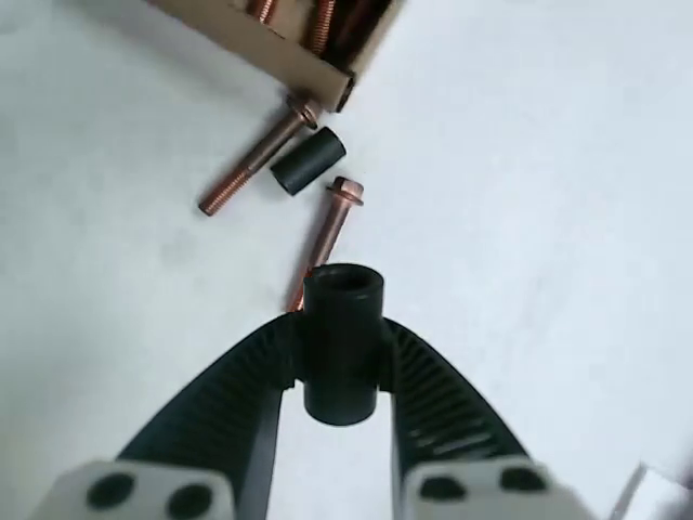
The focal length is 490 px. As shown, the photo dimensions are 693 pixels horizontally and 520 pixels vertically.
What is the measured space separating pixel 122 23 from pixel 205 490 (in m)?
0.224

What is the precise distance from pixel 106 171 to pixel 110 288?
0.054 meters

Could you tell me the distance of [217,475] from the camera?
3.07 inches

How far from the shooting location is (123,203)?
0.746 feet

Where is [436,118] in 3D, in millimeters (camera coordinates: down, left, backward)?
(-73, -41, -251)

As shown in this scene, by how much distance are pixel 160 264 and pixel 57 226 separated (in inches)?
1.87

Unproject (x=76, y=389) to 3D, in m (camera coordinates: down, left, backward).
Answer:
(0.060, 0.129, -0.226)

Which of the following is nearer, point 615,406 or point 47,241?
point 47,241

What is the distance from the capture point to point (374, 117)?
0.246 metres

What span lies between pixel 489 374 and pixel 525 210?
0.089m

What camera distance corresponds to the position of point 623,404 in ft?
0.901

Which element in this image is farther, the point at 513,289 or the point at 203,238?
the point at 513,289

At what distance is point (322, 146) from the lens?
0.741 ft

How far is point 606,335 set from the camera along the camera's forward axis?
0.272m

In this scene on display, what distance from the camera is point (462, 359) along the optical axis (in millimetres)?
257

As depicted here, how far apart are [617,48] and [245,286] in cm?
23.5

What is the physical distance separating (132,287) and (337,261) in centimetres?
9.7

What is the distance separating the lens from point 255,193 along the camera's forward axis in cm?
23.7

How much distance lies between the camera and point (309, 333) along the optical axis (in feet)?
0.412

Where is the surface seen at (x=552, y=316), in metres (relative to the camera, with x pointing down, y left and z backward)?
(0.031, -0.106, -0.266)

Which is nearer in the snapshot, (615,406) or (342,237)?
(342,237)
